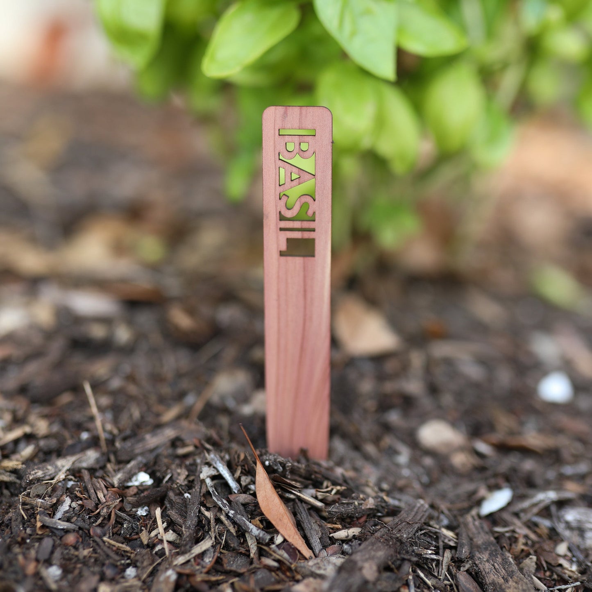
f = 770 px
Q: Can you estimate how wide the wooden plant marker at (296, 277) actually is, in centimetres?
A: It's about 2.1cm across.
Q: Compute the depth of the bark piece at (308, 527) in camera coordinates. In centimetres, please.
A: Depth: 25.5cm.
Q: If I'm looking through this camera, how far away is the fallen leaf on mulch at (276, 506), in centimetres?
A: The fallen leaf on mulch at (276, 506) sits about 25.6cm away.
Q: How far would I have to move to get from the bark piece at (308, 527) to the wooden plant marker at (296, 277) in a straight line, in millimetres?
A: ~83mm
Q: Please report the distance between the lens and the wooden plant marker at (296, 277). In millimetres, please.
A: It's 251mm away.
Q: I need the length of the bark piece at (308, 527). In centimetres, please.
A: Around 2.0cm long.
